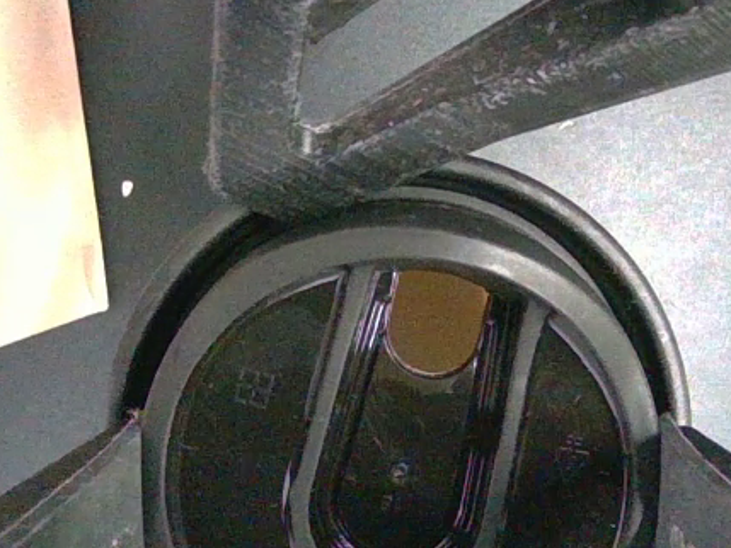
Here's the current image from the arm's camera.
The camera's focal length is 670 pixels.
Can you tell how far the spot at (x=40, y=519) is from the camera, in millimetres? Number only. 67
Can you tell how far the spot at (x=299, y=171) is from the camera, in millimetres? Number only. 86
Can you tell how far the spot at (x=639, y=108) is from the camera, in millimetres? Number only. 201
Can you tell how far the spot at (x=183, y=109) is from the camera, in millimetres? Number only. 204
